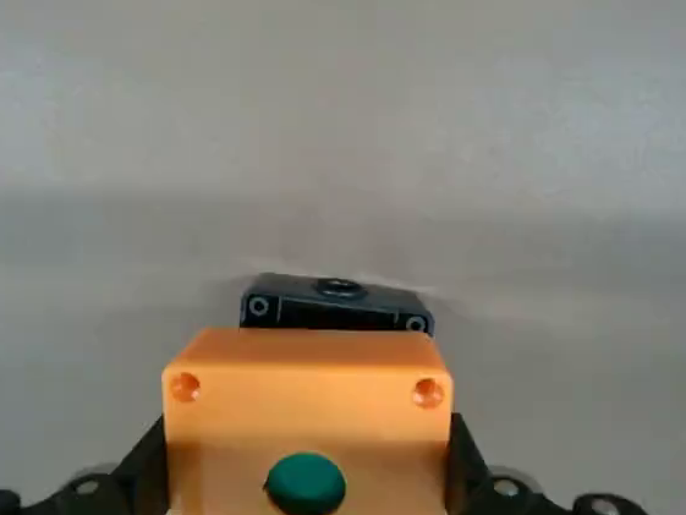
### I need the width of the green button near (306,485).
2.1 cm.

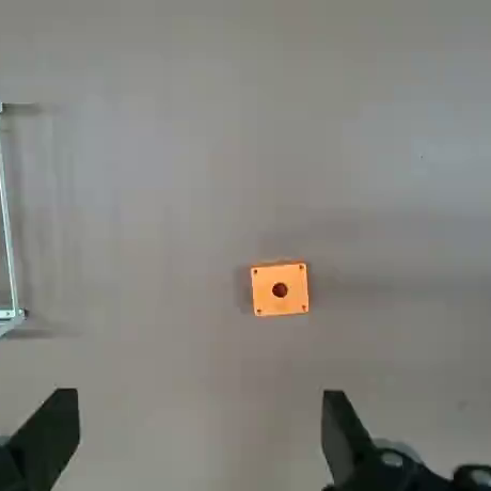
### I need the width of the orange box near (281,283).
7.8 cm.

